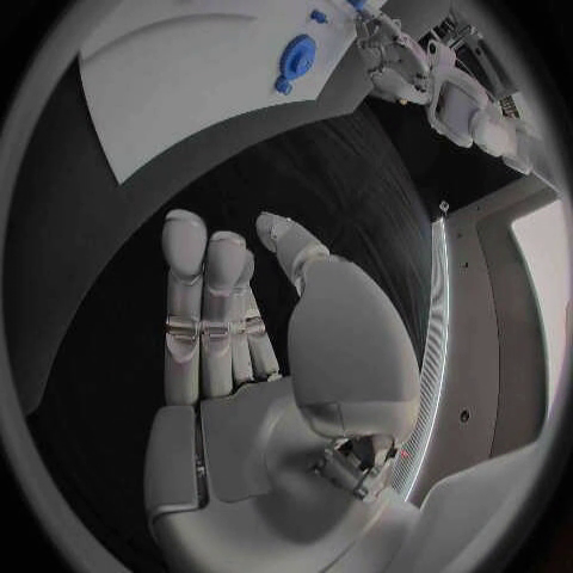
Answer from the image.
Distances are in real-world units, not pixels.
Distance from the spot at (424, 316) to the spot at (216, 127)? Reply in plain English.
Answer: Close to 2.16 metres.
what depth is the spot at (386, 288) at
Reply in plain English.
Answer: Around 1.05 metres.
Tell me if the spot at (426, 289) is nearer to the camera than 2.4 metres.
Answer: Yes
How far away does the spot at (418, 302) sit from the point where this was shot? Reply in plain English.
Answer: The spot at (418, 302) sits about 1.34 metres away.
How far into the scene is the spot at (402, 272), counting from the camera? Reply in plain English.
Answer: Roughly 1.22 metres.
dist the spot at (402, 272) to the spot at (386, 288)? Reply in plain English.
Answer: ~0.39 metres
